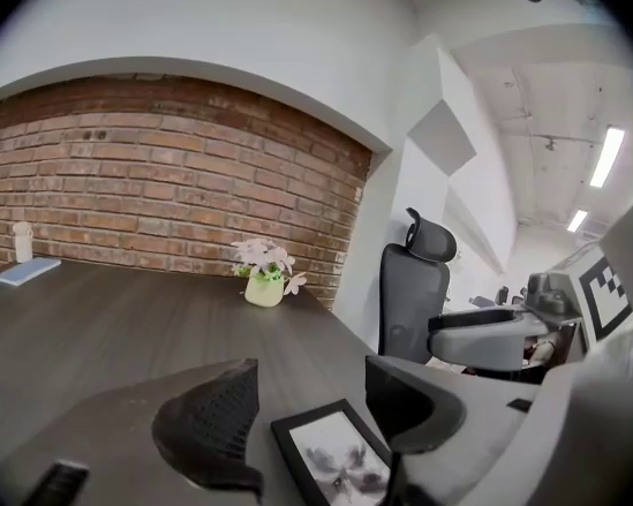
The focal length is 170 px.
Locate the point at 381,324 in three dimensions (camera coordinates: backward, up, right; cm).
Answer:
(-48.5, -21.5, 19.8)

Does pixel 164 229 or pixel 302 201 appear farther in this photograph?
pixel 302 201

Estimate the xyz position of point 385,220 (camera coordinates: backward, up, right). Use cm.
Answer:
(-65.8, 12.9, 27.0)

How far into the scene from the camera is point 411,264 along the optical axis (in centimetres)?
55.4

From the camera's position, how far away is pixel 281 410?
0.560 ft

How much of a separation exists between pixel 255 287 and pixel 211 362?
24.5 centimetres

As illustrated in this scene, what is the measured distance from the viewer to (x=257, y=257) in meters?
0.426

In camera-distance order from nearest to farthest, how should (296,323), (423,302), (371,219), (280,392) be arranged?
1. (280,392)
2. (296,323)
3. (423,302)
4. (371,219)

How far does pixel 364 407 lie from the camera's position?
0.199 m

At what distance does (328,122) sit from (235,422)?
31.81 inches

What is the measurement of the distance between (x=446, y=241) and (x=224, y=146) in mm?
919

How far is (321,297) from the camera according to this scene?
0.811m

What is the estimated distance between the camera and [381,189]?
27.76 inches

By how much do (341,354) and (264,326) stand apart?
7.12 inches

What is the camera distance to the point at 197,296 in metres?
0.400

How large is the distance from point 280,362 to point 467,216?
1.669 metres

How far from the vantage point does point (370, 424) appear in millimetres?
168

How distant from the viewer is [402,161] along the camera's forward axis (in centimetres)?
62.9

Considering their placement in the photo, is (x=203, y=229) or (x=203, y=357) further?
(x=203, y=229)

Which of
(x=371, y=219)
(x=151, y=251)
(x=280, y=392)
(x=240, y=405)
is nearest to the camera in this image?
(x=240, y=405)

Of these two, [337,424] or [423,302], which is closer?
[337,424]

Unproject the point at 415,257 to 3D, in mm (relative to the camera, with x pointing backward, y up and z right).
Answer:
(-572, -12, 351)

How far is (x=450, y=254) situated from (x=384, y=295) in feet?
1.410
